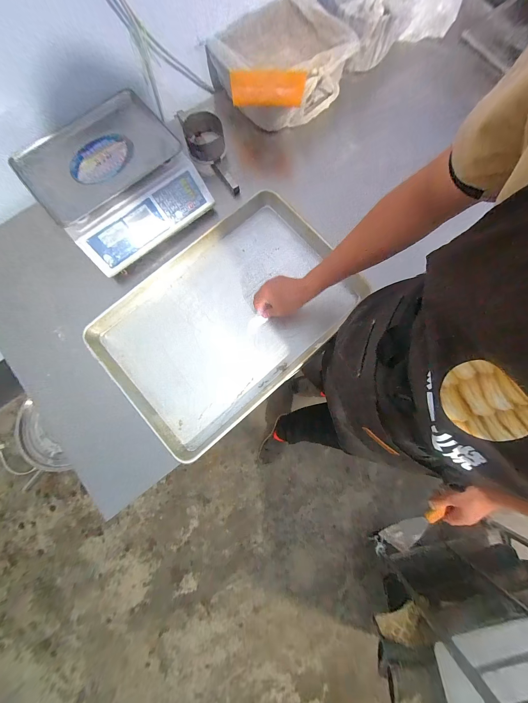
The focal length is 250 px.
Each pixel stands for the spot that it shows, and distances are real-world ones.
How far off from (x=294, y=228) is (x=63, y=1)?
629mm

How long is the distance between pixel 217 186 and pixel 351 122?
440mm

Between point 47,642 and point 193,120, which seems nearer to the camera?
point 193,120

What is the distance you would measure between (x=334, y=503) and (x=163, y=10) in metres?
1.82

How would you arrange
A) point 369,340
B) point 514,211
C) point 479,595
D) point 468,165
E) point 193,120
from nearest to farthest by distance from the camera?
point 514,211 < point 468,165 < point 369,340 < point 193,120 < point 479,595

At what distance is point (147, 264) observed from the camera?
0.66 m

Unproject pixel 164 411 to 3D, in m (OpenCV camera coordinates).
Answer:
(-0.235, 0.143, 0.590)

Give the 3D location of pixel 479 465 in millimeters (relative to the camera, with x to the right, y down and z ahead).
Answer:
(242, 128, 281)

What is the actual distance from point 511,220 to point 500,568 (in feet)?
5.02

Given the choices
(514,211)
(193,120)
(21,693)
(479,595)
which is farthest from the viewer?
(21,693)

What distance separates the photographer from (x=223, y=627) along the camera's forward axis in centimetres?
119.5

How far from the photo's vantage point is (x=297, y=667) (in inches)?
46.93

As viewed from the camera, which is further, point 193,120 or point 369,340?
point 193,120

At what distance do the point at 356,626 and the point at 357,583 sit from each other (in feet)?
0.69

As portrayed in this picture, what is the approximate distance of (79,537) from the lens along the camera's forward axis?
4.093ft

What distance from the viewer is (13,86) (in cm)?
53.3

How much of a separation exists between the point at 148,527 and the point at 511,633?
147.2cm

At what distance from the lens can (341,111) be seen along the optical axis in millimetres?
740

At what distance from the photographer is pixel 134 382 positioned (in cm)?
60.0

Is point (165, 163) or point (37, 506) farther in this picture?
point (37, 506)

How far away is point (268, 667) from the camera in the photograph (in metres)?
1.17

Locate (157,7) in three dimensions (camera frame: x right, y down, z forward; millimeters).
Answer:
(-227, -734, 533)

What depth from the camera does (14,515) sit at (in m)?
1.28
